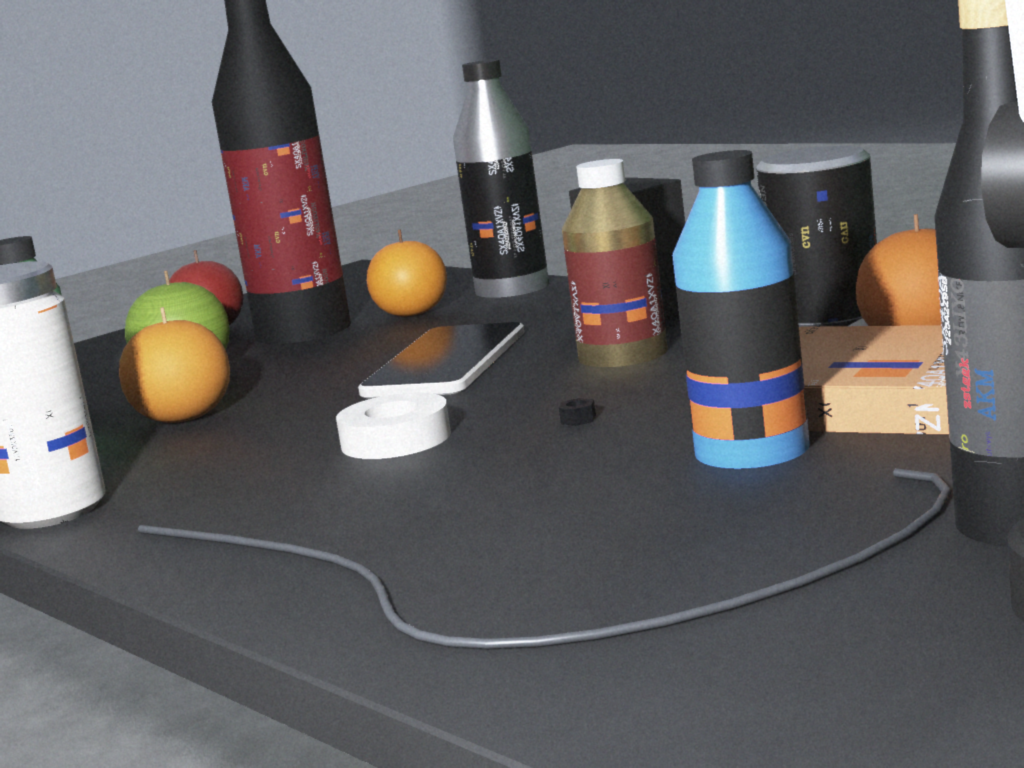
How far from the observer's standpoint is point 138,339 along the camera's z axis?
1.033 metres

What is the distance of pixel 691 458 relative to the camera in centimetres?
84.4

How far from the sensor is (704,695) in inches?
23.10

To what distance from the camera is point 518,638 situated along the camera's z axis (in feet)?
2.121

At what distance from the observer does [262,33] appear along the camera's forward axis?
47.06 inches

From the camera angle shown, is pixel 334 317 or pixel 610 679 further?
pixel 334 317

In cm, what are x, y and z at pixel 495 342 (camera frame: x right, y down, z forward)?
(-1.1, -2.9, 111.2)

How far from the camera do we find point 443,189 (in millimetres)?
6386

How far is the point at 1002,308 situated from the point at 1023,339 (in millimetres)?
15

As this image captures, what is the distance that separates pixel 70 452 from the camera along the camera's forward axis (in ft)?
2.876

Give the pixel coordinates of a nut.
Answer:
[577,411]

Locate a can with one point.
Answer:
(823, 225)

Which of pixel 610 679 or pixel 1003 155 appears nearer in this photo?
pixel 1003 155

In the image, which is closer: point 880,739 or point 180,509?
point 880,739

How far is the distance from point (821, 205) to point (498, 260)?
1.066 feet

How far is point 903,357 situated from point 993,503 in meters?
0.214

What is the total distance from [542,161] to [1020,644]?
246.96 inches

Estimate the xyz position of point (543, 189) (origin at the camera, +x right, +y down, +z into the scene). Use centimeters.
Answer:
(11.8, -72.8, 602.9)

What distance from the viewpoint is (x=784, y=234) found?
0.807 m
